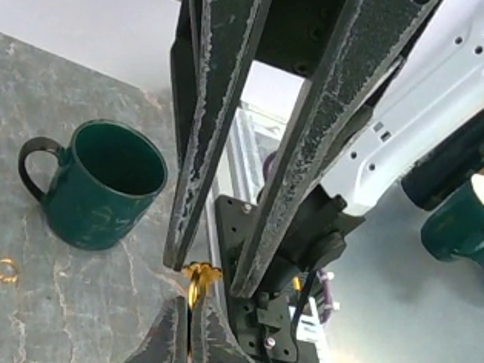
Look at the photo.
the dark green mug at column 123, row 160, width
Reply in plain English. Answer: Approximately 113 millimeters.
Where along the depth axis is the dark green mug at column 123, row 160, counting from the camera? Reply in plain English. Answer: I'd estimate 550 millimeters.
